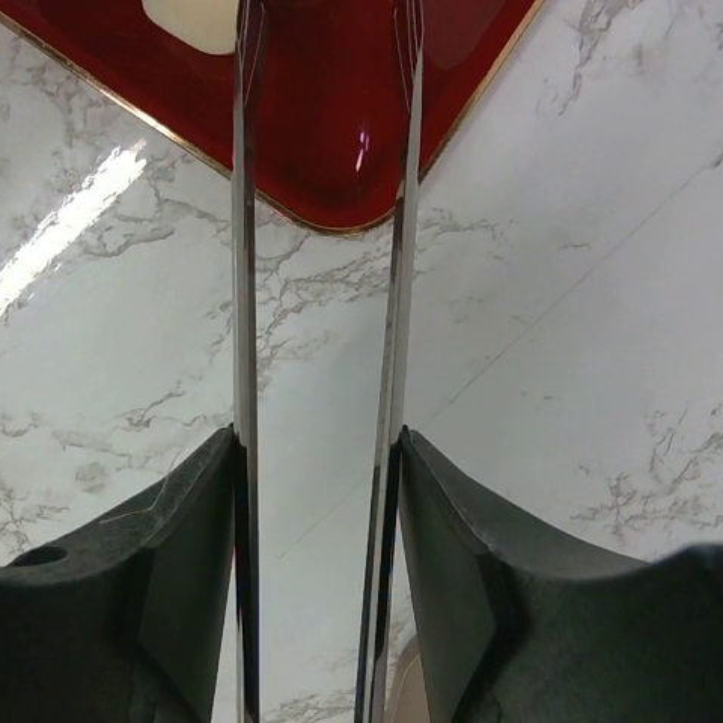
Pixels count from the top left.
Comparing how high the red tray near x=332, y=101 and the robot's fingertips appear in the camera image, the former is higher.
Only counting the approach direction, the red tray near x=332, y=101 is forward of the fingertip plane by 12.7 centimeters.
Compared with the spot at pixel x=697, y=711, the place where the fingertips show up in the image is higher.
